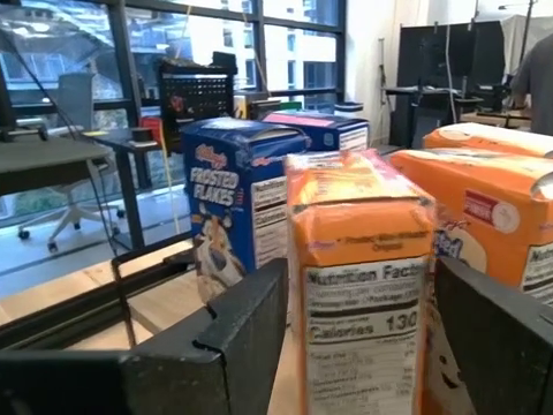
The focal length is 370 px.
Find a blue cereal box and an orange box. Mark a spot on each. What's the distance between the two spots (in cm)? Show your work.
Blue cereal box: at (338, 133), depth ≈ 23.8 cm
Orange box: at (361, 212), depth ≈ 9.4 cm
Offset across the image ≈ 4.9 cm
Depth offset = 23.8 - 9.4 = 14.4 cm
Total distance = √(offset across the image² + depth offset²) = √(4.9² + 14.4²) = 15.2 cm
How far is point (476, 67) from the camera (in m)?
3.252
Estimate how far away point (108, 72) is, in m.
3.164
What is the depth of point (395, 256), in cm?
9.8
